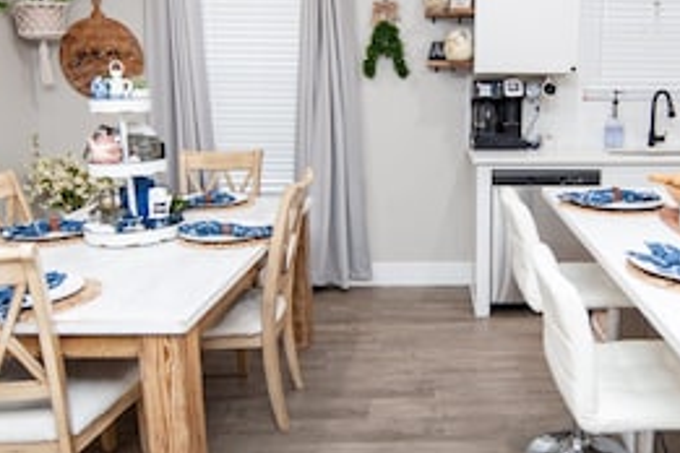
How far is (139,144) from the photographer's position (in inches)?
106

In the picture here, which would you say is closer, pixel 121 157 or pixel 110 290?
pixel 110 290

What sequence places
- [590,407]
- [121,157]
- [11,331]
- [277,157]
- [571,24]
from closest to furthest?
[590,407], [11,331], [121,157], [571,24], [277,157]

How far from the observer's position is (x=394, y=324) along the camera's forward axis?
3835 mm

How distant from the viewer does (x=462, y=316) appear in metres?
3.89

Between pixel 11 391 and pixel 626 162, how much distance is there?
9.97 ft

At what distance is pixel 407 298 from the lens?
4.26 meters

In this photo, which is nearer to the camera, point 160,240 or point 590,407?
point 590,407

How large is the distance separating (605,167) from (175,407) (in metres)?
2.64

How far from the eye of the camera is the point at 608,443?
246 centimetres

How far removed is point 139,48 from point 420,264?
2.23 m

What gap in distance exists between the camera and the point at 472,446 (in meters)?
2.55

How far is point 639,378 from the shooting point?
5.04ft

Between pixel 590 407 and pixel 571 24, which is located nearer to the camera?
pixel 590 407

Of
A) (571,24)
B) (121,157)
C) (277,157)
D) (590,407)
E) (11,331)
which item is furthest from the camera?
(277,157)

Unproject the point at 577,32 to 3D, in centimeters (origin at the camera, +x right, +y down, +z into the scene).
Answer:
(140, -114, 370)

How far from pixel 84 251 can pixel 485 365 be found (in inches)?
71.7

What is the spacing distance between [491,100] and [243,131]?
5.26 feet

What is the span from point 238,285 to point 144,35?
104 inches

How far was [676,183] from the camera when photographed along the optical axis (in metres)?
2.53

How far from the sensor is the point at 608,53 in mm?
3991

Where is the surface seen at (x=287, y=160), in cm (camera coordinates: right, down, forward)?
(-29, -44, 449)

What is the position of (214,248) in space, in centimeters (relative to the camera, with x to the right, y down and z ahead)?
(-42, 7, 252)
